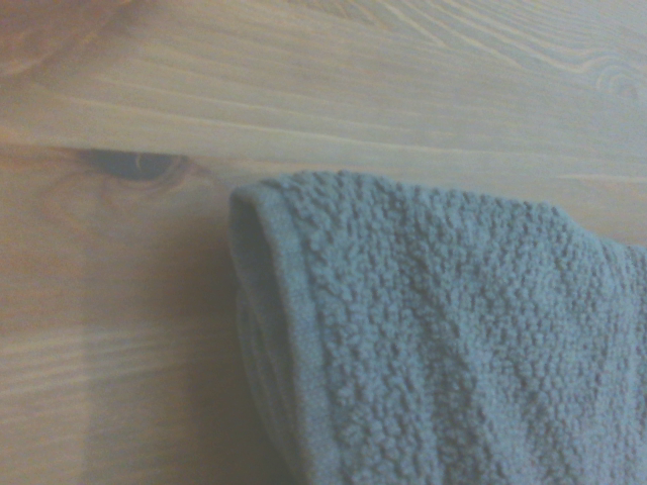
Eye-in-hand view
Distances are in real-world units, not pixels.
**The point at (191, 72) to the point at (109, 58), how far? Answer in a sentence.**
From the point at (191, 72) to the point at (109, 58) it is 2.1 cm.

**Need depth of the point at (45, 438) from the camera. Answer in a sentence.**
The point at (45, 438) has a depth from the camera of 11.6 cm.

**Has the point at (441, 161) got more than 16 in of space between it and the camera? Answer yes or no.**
No

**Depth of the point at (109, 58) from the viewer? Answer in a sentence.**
The camera is separated from the point at (109, 58) by 14.0 cm.

